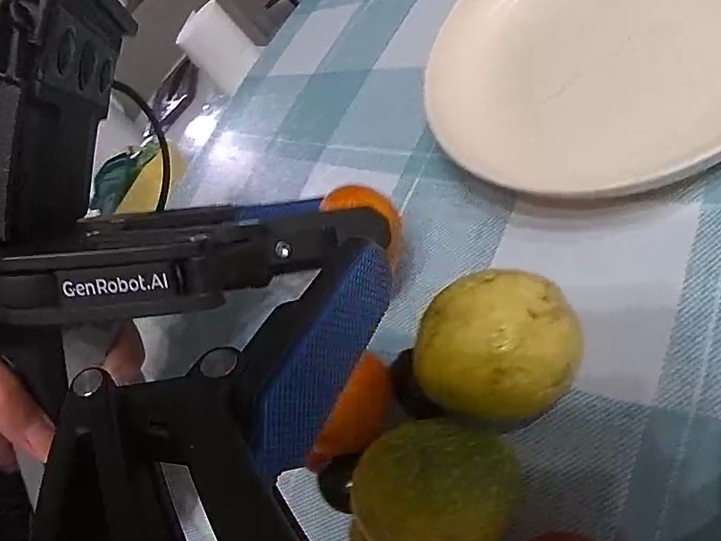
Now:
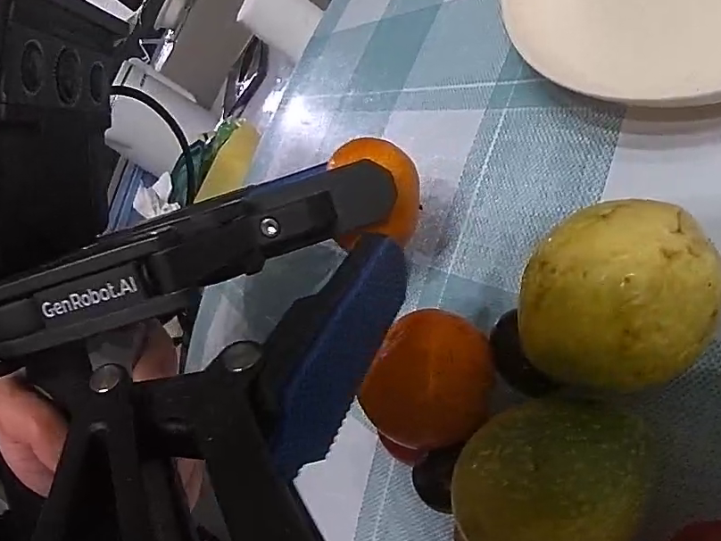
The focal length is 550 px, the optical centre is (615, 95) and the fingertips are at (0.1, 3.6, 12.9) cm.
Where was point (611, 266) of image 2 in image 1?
[489, 318]
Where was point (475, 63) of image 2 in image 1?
[395, 132]
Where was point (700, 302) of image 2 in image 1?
[556, 353]
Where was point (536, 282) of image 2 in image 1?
[430, 326]
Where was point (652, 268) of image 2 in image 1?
[520, 323]
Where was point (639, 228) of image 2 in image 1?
[514, 292]
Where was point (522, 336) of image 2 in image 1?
[415, 368]
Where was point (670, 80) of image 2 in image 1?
[557, 174]
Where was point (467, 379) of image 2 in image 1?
[368, 400]
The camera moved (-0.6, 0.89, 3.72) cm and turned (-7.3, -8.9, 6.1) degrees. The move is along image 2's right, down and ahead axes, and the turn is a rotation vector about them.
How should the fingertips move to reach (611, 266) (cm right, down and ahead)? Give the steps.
Match in image 1: (489, 318)
Lens distortion: too large to triangulate
Estimated depth ≈ 11.8 cm
Right of the camera = (x - centre x) · depth / focal length = (611 - 615) · 11.8 / 550 = -0.1 cm
Down from the camera = (y - centre y) · depth / focal length = (266 - 95) · 11.8 / 550 = 3.7 cm
From the fingertips = (right, down, depth) - fingertips = (-0.1, 3.7, 11.8) - (0.1, 3.6, 12.9) = (-0.2, 0.1, -1.1) cm
Would the fingertips close on that exact spot? yes
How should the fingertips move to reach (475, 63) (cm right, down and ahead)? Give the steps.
Match in image 1: (395, 132)
Lens distortion: too large to triangulate
Estimated depth ≈ 26.7 cm
Right of the camera ≈ -7.0 cm
Down from the camera ≈ -1.6 cm
From the fingertips = (right, down, depth) - fingertips = (-7.0, -1.6, 26.7) - (0.1, 3.6, 12.9) = (-7.1, -5.2, 13.8) cm
Would the fingertips close on that exact spot? no
